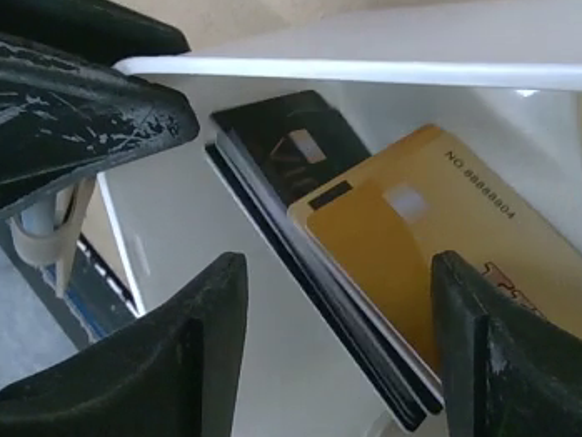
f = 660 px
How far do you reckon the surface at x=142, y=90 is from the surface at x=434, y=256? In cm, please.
About 7.4 centimeters.
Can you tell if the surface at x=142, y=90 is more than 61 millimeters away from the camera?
Yes.
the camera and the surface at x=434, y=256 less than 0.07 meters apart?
No.
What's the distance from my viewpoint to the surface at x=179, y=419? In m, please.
About 0.090 meters.
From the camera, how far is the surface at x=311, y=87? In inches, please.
About 8.0 inches.
